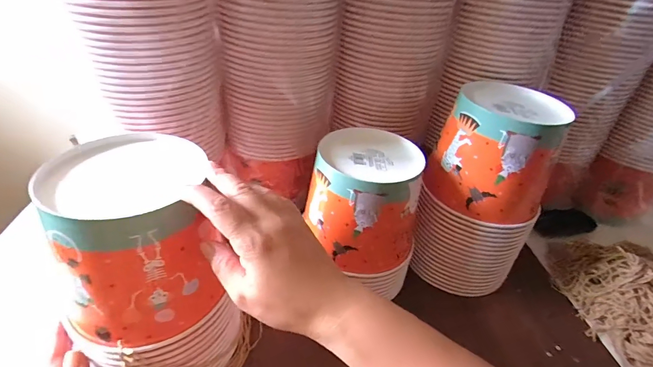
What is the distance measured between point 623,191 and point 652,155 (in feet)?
0.300

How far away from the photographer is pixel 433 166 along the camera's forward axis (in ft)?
1.624

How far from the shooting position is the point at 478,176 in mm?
430

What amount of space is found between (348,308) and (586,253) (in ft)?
1.647

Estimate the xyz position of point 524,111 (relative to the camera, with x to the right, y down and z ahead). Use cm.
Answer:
(24.3, -8.8, 43.7)

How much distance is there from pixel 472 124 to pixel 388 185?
0.412 feet

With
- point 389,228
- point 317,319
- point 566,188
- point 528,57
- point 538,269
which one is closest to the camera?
point 317,319

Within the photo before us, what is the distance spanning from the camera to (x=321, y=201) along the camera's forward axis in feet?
1.426

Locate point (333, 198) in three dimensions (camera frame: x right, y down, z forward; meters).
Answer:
(0.008, 0.017, 0.417)

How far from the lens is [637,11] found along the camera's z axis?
0.475 metres

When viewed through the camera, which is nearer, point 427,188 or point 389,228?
point 389,228

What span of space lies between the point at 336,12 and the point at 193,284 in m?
0.384

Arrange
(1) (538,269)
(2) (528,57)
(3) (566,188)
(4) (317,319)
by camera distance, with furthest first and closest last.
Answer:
(3) (566,188) > (1) (538,269) > (2) (528,57) > (4) (317,319)

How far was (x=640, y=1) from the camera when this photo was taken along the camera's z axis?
46.8 cm

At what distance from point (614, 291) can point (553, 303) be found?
0.256 ft

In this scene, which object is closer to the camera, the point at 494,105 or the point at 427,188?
the point at 494,105

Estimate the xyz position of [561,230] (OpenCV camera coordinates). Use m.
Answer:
(0.482, 0.095, 0.731)

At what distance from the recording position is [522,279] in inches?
22.10

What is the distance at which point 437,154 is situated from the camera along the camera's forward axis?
481mm

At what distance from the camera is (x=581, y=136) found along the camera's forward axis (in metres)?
0.614

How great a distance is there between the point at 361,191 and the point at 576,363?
364 millimetres

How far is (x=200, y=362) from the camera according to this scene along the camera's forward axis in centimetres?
36.4

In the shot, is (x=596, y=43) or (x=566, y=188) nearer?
(x=596, y=43)
